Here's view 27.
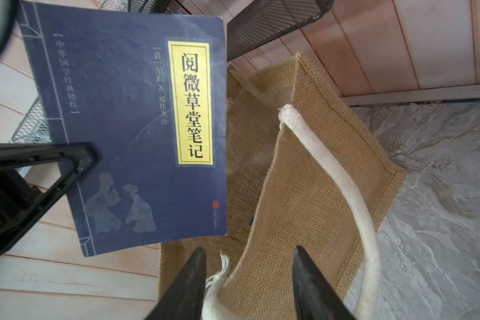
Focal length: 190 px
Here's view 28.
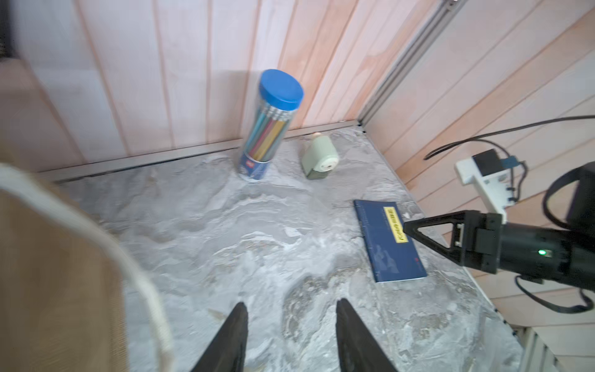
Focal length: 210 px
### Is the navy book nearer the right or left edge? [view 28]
Right

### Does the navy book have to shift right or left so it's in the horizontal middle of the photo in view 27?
Right

